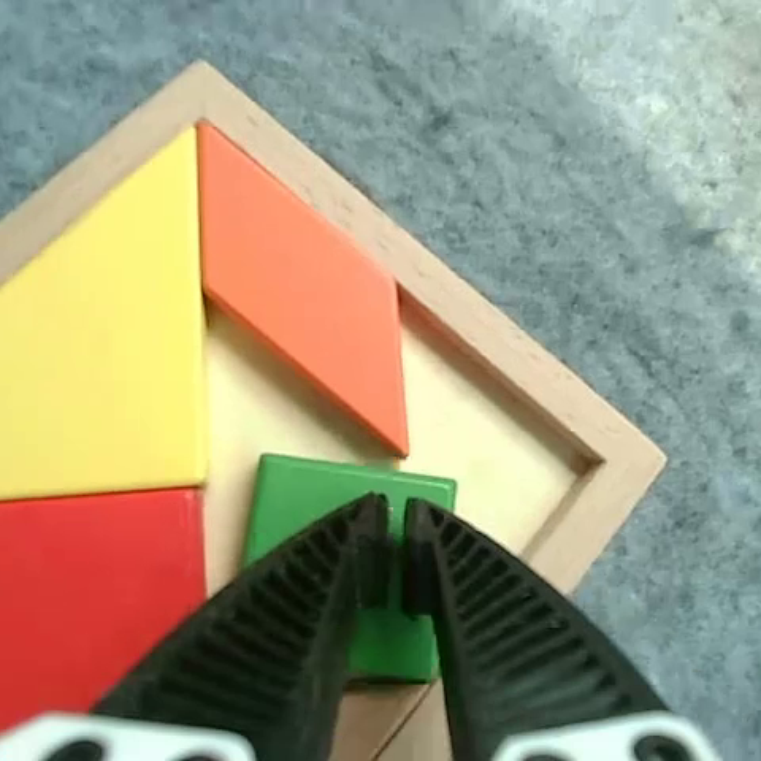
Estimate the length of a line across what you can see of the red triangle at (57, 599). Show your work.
Actual size ~ 3.3 cm
Edges: (50, 498), (66, 708)
Apparent size = sqrt((66 - 50)**2 + (708 - 498)**2) = 211 px
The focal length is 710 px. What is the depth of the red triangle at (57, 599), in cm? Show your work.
Distance = focal length * actual size / apparent size = 710 * 3.3 / 211 = 11.1 cm
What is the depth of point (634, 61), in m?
0.17
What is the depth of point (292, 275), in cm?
13.4
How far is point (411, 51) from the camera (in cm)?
15.9
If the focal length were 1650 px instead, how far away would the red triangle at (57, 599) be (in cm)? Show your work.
Distance = focal length * actual size / apparent size = 1650 * 3.3 / 211 = 25.8 cm
